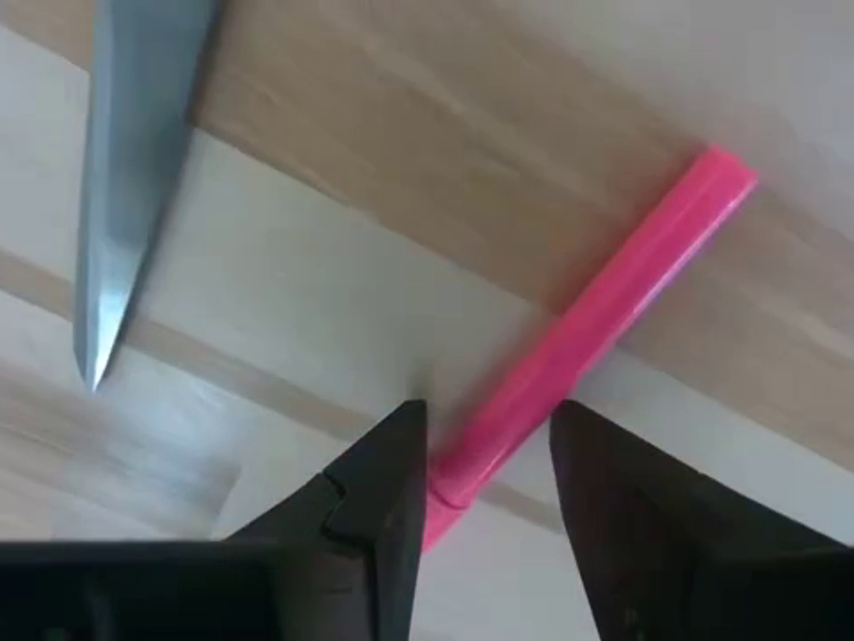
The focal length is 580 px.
- I want to add a text label beside the scissor blade on its side away from the gripper. Should it go to the left or right of the scissor blade?
- Left.
- If a hand at the photo's centre retreats from the scissor blade, does it go left or right?
- Right.
